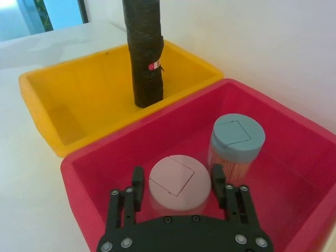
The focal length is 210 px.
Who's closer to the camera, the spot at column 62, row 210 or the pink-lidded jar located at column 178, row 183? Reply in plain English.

Comparing how far the spot at column 62, row 210 and the pink-lidded jar located at column 178, row 183 are from the camera, the nearer is the pink-lidded jar located at column 178, row 183.

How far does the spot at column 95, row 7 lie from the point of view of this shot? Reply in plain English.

In camera coordinates, the spot at column 95, row 7 has a depth of 66 cm.

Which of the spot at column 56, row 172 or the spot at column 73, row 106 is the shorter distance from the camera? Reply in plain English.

Checking the spot at column 56, row 172 against the spot at column 73, row 106, the one with less depth is the spot at column 56, row 172.

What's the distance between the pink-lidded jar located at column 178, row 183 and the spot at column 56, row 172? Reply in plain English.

The pink-lidded jar located at column 178, row 183 and the spot at column 56, row 172 are 18 cm apart.

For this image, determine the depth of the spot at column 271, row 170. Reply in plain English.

The camera depth at the spot at column 271, row 170 is 26 cm.

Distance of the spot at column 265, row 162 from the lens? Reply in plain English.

From the viewpoint of this photo, the spot at column 265, row 162 is 26 cm away.

